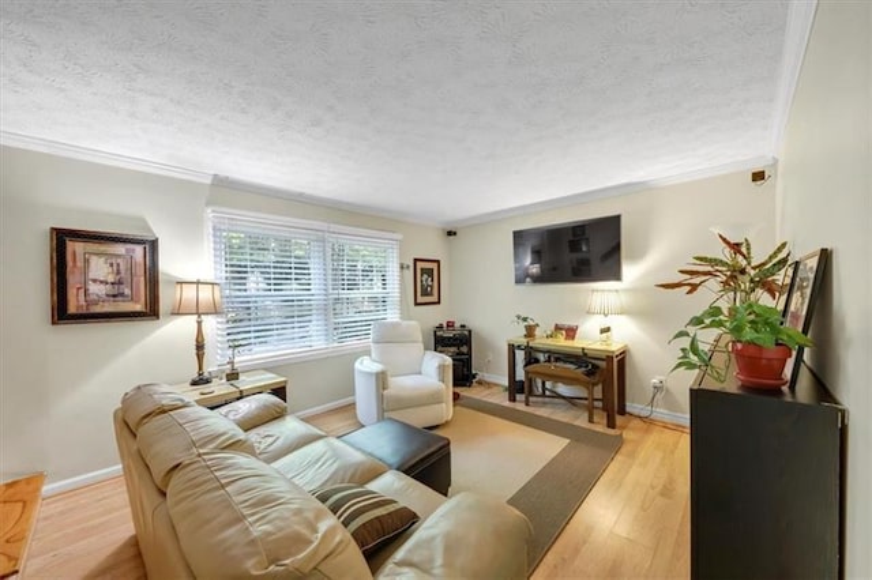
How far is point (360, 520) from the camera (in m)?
1.05
